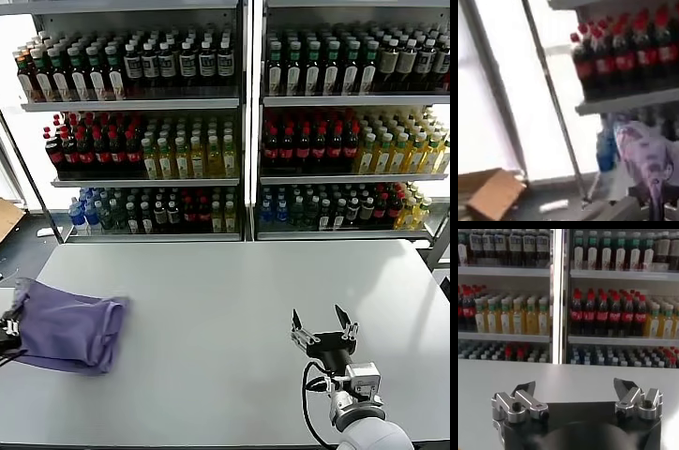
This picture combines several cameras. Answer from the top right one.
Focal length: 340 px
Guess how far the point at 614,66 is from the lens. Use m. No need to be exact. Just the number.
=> 1.1
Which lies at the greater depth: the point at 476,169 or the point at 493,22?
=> point at 476,169
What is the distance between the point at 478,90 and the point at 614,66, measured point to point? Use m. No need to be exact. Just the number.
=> 1.2
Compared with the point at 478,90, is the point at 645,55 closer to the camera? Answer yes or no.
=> yes
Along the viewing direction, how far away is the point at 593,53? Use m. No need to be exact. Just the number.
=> 1.1
